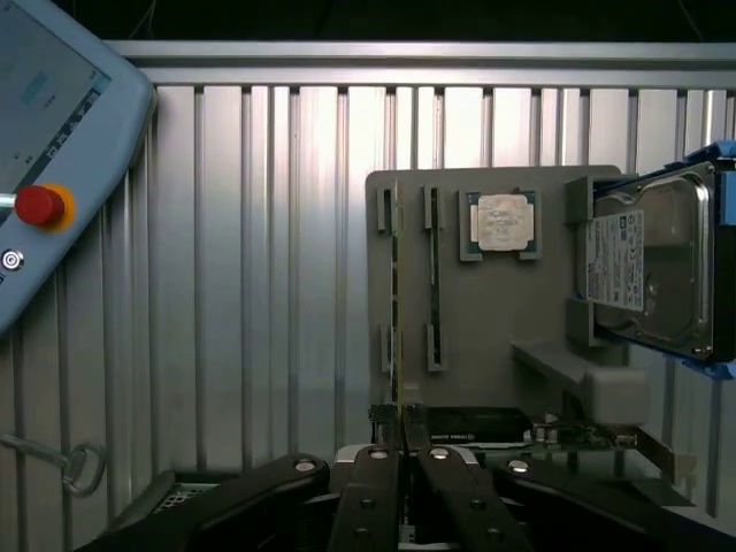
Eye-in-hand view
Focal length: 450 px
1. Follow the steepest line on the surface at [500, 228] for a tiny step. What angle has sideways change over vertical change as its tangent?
88°
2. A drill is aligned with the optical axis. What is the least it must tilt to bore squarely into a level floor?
1°
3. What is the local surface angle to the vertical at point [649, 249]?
2°
